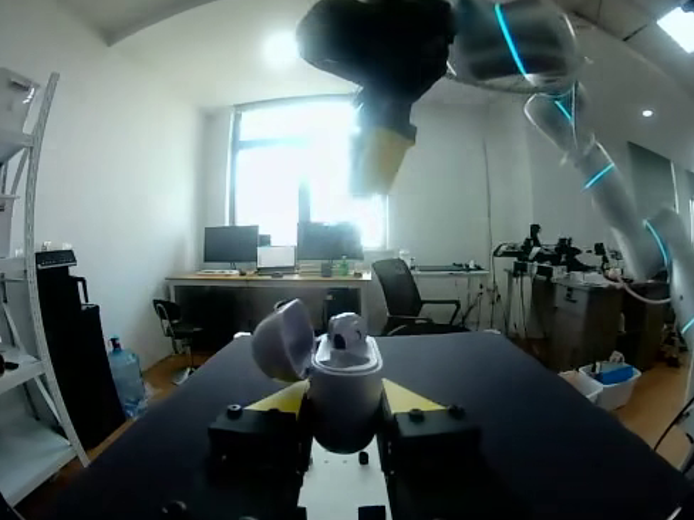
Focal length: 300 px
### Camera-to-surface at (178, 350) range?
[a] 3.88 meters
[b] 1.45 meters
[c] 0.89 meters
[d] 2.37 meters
[d]

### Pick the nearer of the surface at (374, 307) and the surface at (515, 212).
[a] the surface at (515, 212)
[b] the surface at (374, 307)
[b]

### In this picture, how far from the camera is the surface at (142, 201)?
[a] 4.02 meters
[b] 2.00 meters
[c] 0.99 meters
[b]

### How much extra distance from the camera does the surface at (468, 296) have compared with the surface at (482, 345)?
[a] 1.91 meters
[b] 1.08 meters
[a]

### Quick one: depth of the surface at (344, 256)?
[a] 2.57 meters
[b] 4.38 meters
[a]

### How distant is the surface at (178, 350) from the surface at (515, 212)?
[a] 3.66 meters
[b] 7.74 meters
[a]

